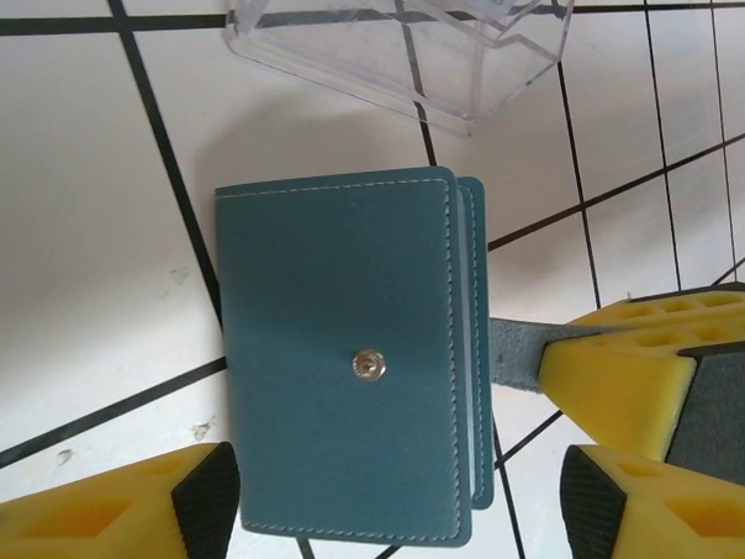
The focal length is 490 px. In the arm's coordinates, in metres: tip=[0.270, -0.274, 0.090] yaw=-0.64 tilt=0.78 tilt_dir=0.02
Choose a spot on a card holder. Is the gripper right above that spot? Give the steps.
Card holder: at (344, 410)
Where the gripper would land: (266, 402)
Gap right in the image ≈ 0.016 m
Gap up in the image ≈ -0.002 m
Image right, in the arm's axes = (cos(yaw), sin(yaw)) = (cos(-0.64), sin(-0.64)) = (0.802, -0.597)
Image up, in the arm's axes = (-sin(yaw), cos(yaw)) = (0.597, 0.802)
Move = gap right * image right + gap up * image up = 0.016 * (0.802, -0.597) + (-0.002) * (0.597, 0.802) = (0.012, -0.011) m
Goal = tip + move = (0.270, -0.274) + (0.012, -0.011) = (0.282, -0.285) m
Distance to move = sqrt(0.012^2 + (-0.011)^2) = 0.016 m
Lined up (within 0.02 m)? 0.016 < 0.02, so yes
